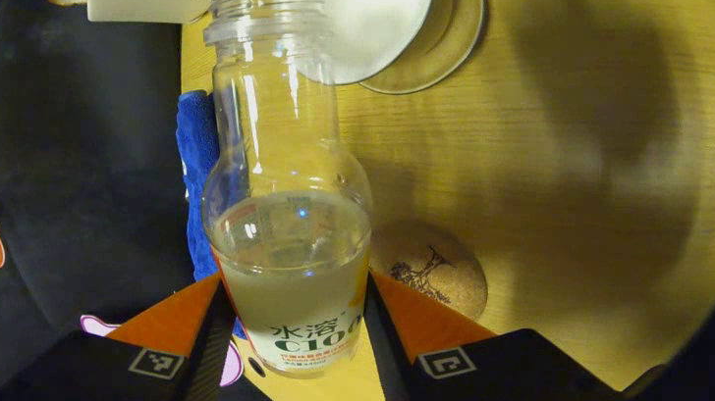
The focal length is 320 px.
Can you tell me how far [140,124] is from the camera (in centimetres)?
36.5

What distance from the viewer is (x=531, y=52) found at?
10.4 centimetres

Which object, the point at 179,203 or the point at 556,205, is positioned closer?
the point at 556,205

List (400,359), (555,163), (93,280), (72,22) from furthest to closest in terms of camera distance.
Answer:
(93,280)
(72,22)
(555,163)
(400,359)

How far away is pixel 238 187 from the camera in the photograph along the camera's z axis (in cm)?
8.8

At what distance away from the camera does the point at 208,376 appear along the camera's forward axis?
3.12 inches

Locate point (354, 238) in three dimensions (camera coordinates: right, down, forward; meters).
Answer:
(-0.001, 0.014, 0.102)

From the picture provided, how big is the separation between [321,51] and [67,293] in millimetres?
520

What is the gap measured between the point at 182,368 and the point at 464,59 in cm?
16.4

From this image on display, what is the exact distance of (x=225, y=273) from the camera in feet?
0.335

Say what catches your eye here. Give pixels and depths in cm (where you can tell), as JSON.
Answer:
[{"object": "cork coaster", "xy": [428, 267], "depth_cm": 16.4}, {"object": "yellow table", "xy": [605, 115]}]

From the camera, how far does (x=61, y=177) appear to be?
11.04 inches

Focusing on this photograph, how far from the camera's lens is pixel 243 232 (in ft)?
0.297

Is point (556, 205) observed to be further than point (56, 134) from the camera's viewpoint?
No

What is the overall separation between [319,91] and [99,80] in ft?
1.397

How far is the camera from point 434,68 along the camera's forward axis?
0.130m

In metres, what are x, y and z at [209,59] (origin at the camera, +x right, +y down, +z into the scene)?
(-0.172, -0.187, 0.304)

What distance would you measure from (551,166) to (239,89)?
0.405 feet
